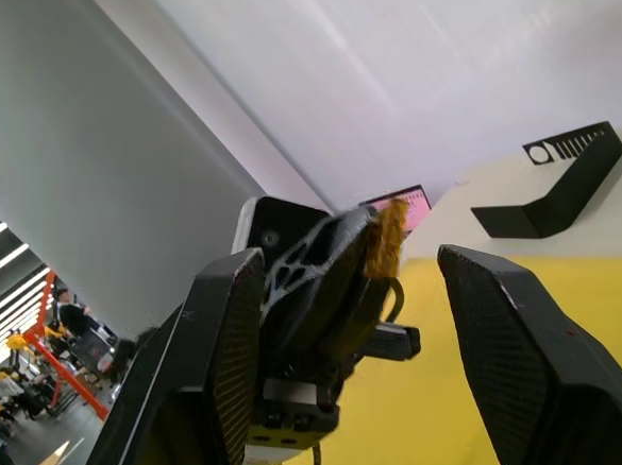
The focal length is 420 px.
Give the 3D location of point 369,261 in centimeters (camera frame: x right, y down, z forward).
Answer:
(1.4, 0.7, 10.2)

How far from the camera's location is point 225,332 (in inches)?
2.68

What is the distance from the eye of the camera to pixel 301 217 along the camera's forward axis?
18.9 centimetres

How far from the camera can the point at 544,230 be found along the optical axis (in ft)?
1.791

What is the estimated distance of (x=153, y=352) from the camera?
65mm

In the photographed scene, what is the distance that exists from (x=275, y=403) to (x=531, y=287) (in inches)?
3.36

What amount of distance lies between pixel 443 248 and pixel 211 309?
6.4 centimetres

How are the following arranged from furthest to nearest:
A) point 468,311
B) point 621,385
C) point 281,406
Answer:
1. point 281,406
2. point 468,311
3. point 621,385

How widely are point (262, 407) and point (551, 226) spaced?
536mm

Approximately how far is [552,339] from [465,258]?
0.031 meters

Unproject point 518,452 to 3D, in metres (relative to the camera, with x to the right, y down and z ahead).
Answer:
(0.035, 0.037, 0.070)

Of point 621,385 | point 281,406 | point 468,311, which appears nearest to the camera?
point 621,385

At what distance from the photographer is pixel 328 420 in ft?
0.439

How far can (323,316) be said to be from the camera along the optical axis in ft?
0.366

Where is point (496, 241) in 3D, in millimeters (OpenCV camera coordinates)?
(274, 14, 615)

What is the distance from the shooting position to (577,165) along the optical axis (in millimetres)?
563

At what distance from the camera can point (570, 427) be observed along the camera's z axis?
6.3 centimetres

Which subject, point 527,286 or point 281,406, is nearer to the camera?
point 527,286

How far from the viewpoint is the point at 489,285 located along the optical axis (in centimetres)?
7.7

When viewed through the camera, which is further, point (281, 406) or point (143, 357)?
point (281, 406)

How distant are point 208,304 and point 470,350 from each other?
0.055 meters

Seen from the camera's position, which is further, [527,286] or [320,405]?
[320,405]

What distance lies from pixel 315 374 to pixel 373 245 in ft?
0.175
